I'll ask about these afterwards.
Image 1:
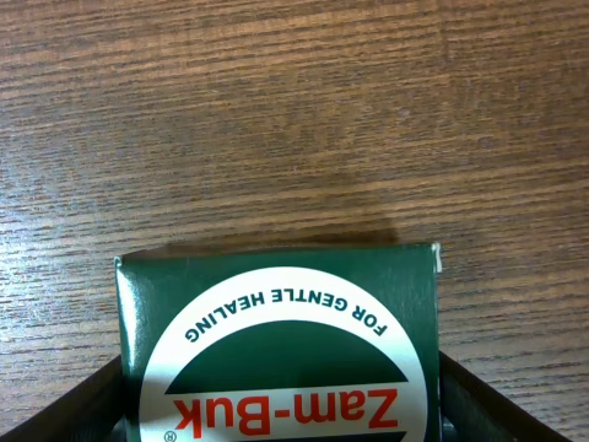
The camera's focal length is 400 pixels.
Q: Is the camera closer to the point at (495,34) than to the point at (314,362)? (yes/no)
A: no
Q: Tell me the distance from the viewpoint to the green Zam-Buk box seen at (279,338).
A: ~0.078m
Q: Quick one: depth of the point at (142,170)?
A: ~0.108m
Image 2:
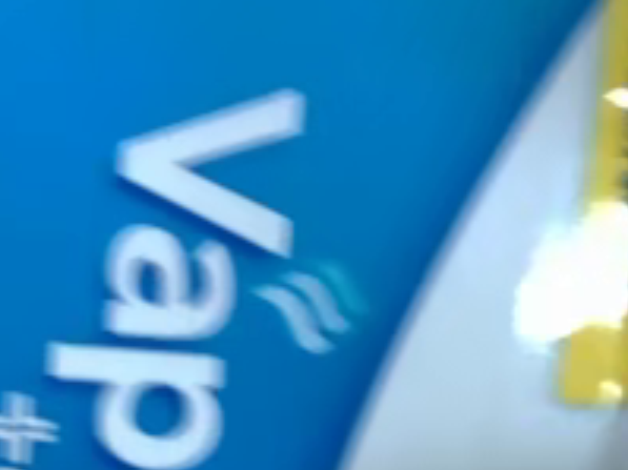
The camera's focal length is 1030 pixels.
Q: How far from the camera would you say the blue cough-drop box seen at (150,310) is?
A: ~0.072m
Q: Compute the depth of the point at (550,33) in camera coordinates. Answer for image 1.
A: ~0.108m
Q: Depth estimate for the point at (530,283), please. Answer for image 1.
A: ~0.107m
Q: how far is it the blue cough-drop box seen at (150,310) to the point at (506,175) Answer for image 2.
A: ~0.026m
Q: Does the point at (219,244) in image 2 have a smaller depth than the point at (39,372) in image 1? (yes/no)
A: yes
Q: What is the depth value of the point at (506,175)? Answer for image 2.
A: ~0.075m
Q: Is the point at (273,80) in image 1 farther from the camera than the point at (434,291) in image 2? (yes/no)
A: yes
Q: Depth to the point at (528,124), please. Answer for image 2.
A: ~0.075m
